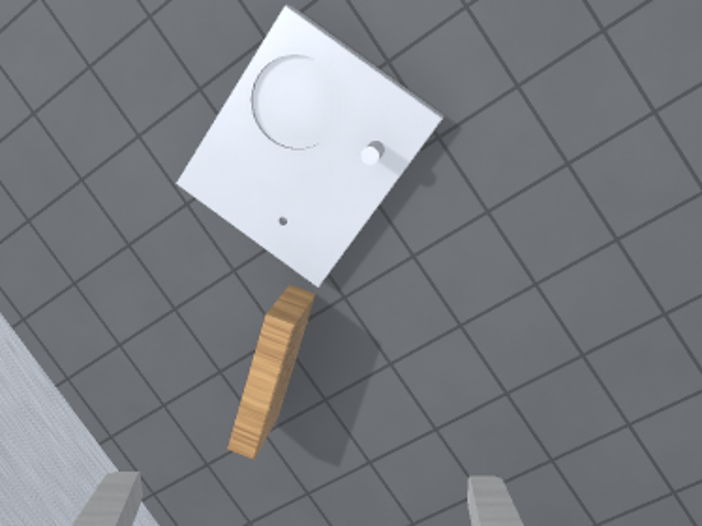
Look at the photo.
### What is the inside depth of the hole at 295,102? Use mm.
about 3 mm

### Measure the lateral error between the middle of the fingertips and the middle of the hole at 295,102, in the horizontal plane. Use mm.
about 80 mm

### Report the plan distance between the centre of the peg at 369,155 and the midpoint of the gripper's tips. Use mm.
about 37 mm

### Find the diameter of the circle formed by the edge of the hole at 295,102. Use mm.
about 45 mm

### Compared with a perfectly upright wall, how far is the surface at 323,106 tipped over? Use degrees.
about 90°

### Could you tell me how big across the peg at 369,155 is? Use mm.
about 8 mm

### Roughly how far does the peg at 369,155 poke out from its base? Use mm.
about 18 mm

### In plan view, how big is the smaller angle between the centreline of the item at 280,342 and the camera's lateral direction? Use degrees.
about 73°

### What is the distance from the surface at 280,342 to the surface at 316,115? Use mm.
about 111 mm

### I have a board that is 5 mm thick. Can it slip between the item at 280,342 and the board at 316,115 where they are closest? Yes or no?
yes

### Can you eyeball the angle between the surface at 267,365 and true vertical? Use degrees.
about 90°

